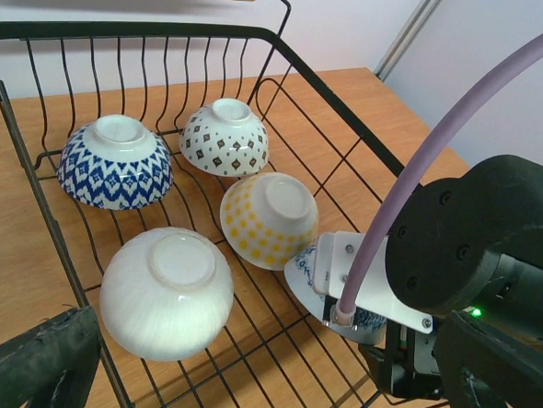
The brown-diamond bowl near [224, 137] is how far from the camera (mm)? Roughly is fine. Answer: The camera is 407 millimetres from the brown-diamond bowl near [224, 137].
Checking: how far is the spot at pixel [99, 107] from my camera right now (mm)? Roughly is fine. Answer: 446 millimetres, roughly.
Please give distance of the yellow-dotted bowl near [268, 220] from the brown-diamond bowl near [224, 137]. Give it in mm. Roughly is fine. Answer: Somewhere around 112 millimetres.
How far is the blue-patterned bowl near [115, 160] from where the picture was taken (mm)? Roughly is fine. Answer: The blue-patterned bowl near [115, 160] sits about 331 millimetres away.
Is the yellow-dotted bowl near [268, 220] more than 700 millimetres from where the picture was taken? True or false? Answer: False
Would the spot at pixel [514, 383] be farther from the viewpoint than the plain white bowl near [165, 291]? True or false? Answer: False
